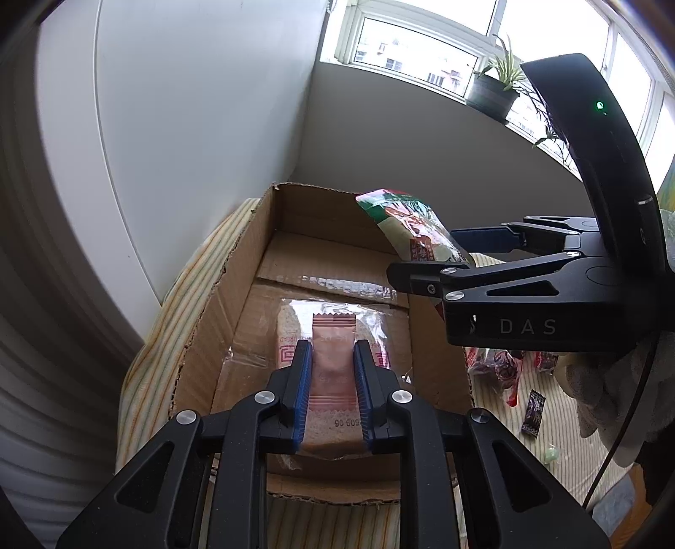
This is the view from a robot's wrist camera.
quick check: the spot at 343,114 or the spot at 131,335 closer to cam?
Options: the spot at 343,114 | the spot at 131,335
the spot at 131,335
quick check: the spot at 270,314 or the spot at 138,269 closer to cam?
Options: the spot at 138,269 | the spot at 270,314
the spot at 138,269
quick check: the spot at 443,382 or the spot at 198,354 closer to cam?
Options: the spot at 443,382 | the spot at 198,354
the spot at 198,354
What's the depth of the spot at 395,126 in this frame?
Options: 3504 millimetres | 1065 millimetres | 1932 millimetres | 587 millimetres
587 millimetres
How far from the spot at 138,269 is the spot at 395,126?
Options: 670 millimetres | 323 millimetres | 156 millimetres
670 millimetres
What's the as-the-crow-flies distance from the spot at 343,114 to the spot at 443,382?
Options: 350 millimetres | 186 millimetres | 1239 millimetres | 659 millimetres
659 millimetres
